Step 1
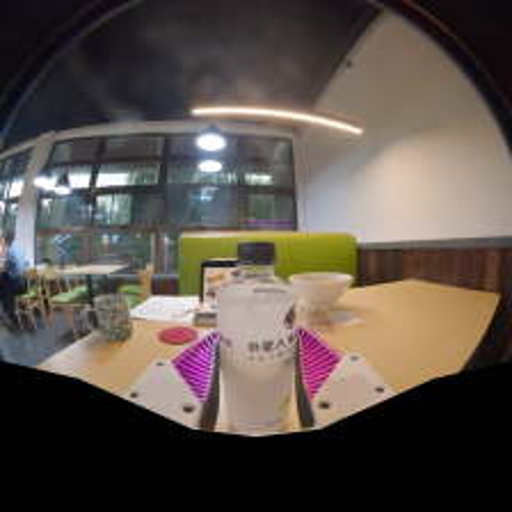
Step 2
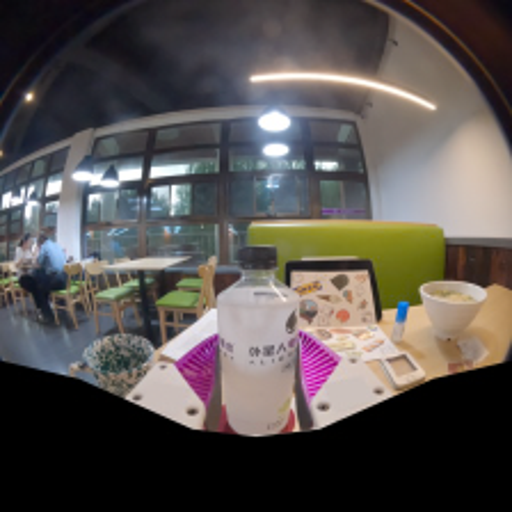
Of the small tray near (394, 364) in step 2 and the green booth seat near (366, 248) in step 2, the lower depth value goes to the small tray.
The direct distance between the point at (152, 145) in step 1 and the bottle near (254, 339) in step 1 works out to 3.5 m.
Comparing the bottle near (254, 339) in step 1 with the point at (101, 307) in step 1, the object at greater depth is the point at (101, 307) in step 1.
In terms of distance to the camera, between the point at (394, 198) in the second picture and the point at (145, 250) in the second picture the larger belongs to the point at (145, 250) in the second picture.
